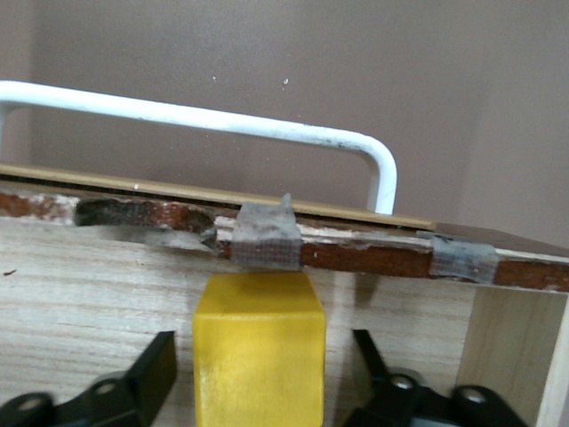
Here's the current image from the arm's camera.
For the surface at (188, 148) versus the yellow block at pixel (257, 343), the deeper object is the surface at (188, 148).
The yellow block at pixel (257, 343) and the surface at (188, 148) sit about 19.3 centimetres from each other.
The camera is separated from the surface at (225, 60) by 26.1 centimetres.
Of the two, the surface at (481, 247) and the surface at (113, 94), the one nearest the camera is the surface at (481, 247).
